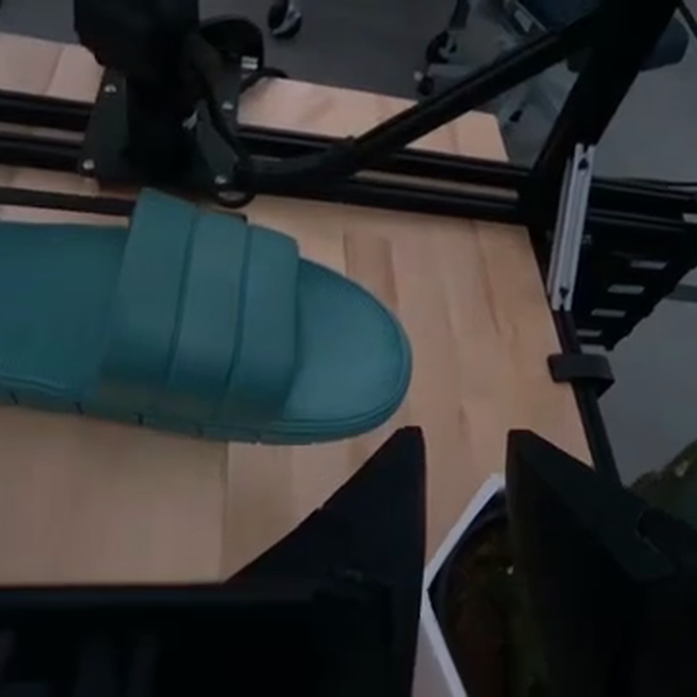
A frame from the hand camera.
| true width of the wide strap @ (200, 359) | 70 millimetres |
| the wide strap @ (200, 359) to the teal slide @ (175, 328) straight line | 15 millimetres |
